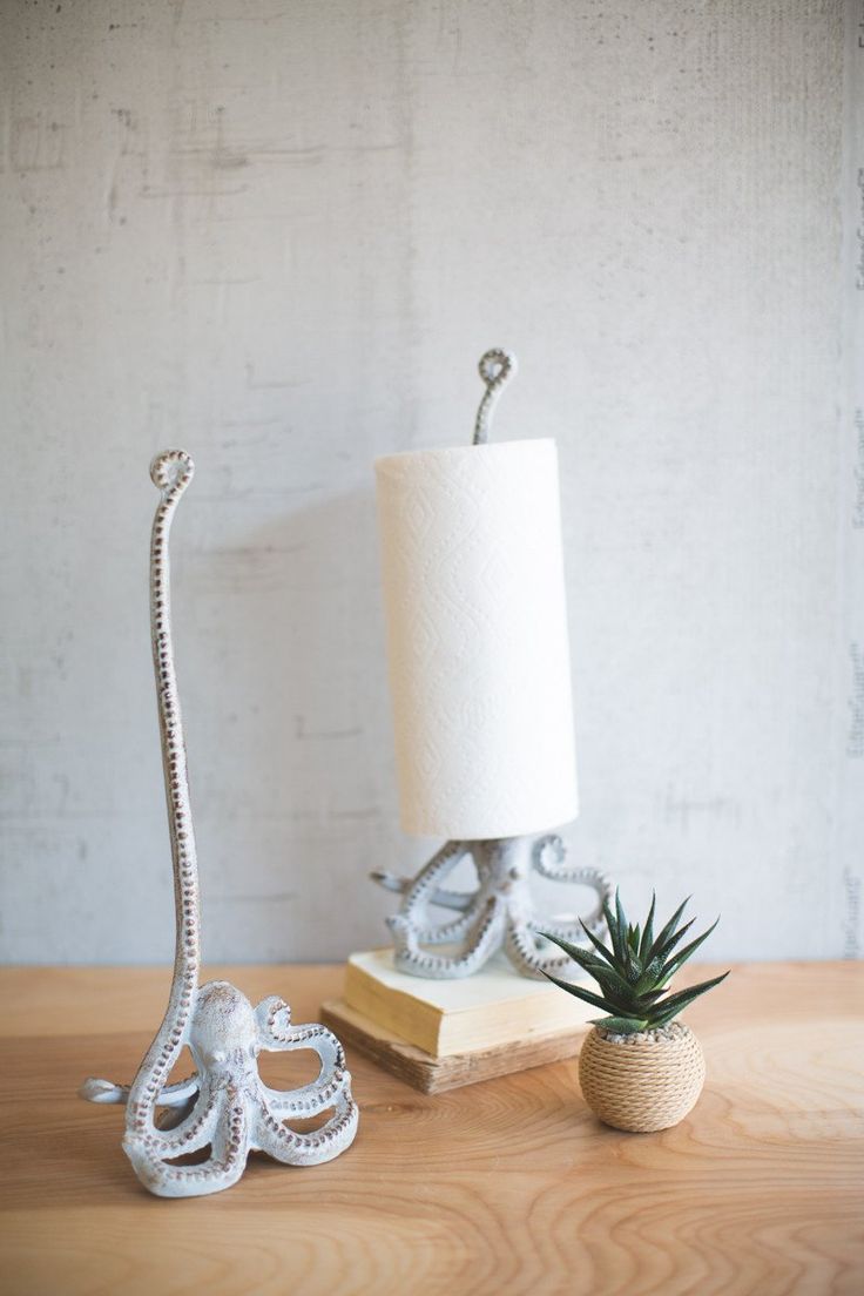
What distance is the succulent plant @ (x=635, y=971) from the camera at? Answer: Approx. 116 centimetres.
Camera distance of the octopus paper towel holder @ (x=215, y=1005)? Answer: Approx. 112 centimetres.
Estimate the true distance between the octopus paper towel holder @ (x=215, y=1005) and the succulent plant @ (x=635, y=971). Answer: Approx. 27 centimetres.
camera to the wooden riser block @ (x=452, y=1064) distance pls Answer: Approx. 123 centimetres.
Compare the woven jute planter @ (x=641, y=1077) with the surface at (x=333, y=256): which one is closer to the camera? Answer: The woven jute planter @ (x=641, y=1077).
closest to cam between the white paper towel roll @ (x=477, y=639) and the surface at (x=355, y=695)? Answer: The white paper towel roll @ (x=477, y=639).
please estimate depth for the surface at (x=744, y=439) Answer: Approx. 145 centimetres.
